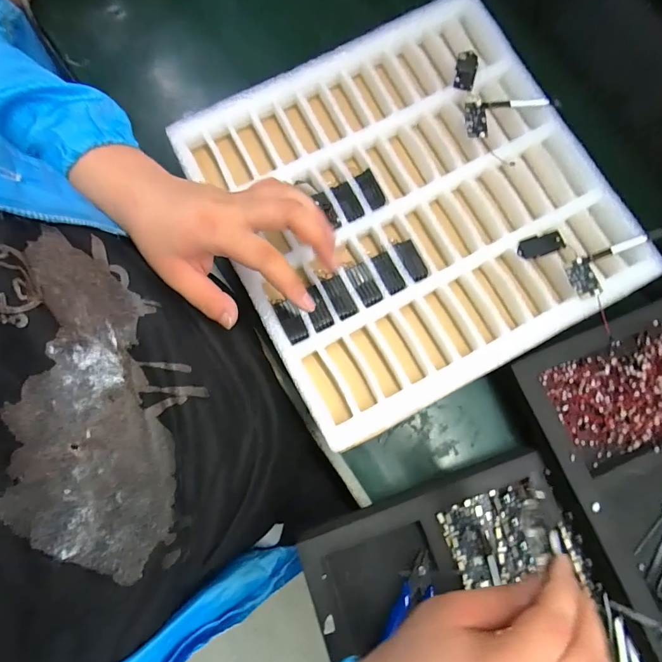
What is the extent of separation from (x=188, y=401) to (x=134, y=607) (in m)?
0.12

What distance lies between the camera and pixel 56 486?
7.33 inches

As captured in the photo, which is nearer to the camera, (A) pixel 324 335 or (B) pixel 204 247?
(B) pixel 204 247

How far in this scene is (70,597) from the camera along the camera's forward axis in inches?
7.15

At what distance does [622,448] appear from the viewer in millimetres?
360

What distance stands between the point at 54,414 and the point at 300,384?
0.17 metres

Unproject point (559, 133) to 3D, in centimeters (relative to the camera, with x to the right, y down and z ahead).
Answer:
(22.2, -19.2, 36.8)

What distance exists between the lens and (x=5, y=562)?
0.528 ft

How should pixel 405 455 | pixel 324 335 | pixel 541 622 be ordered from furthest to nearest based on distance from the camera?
1. pixel 405 455
2. pixel 324 335
3. pixel 541 622

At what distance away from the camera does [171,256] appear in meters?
0.28

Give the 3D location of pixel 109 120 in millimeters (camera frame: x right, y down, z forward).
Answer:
(-174, -165, 303)

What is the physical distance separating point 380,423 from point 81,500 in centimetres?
20.7

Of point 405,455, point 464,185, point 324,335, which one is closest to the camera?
point 324,335

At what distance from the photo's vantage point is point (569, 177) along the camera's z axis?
1.200 feet

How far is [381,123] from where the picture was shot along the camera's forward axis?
1.210ft

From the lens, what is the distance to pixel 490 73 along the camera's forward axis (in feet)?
1.26

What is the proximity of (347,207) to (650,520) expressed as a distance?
406 millimetres

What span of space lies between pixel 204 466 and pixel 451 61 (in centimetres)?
47.9

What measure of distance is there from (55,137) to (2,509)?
0.830ft

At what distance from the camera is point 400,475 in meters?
0.40

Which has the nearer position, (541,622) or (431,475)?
(541,622)

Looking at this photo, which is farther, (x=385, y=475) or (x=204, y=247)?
(x=385, y=475)

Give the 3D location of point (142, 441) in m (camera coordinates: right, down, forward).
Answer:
(-0.117, 0.069, 0.239)
